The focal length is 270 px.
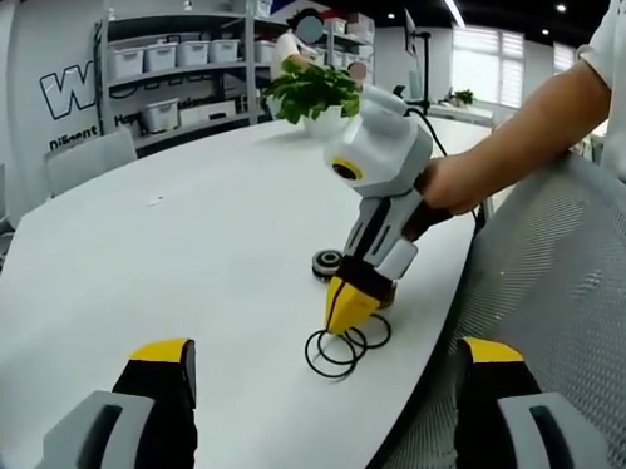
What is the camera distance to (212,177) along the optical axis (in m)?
0.629

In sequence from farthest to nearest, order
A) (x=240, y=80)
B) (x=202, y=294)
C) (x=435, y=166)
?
(x=240, y=80), (x=202, y=294), (x=435, y=166)

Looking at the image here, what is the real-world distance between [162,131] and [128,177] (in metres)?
1.600

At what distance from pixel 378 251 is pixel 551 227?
19.6 centimetres

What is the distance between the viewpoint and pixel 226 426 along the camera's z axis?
0.155 metres

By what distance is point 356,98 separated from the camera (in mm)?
865

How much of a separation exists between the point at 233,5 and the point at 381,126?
123.76 inches

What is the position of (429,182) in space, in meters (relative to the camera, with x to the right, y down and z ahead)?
(0.098, -0.043, 0.204)

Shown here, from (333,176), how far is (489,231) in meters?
0.362

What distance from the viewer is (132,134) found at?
2.029 m

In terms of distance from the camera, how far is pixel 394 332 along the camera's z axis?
0.230 meters

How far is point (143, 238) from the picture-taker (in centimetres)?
39.2

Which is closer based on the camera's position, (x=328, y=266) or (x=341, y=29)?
(x=328, y=266)

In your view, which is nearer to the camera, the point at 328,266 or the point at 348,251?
the point at 348,251

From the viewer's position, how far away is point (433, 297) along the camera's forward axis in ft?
0.861

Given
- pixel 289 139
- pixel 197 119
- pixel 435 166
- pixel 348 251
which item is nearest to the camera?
pixel 435 166

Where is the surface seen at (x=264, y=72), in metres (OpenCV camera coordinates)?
(-0.624, -1.917, 2.701)

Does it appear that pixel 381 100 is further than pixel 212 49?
No

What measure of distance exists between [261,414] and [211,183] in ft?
1.751

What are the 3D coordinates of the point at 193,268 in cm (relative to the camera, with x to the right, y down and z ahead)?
(-15.7, 4.6, 32.2)

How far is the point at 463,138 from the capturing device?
40.09 inches

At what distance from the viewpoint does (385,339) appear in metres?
0.222

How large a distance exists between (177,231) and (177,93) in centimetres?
265.6
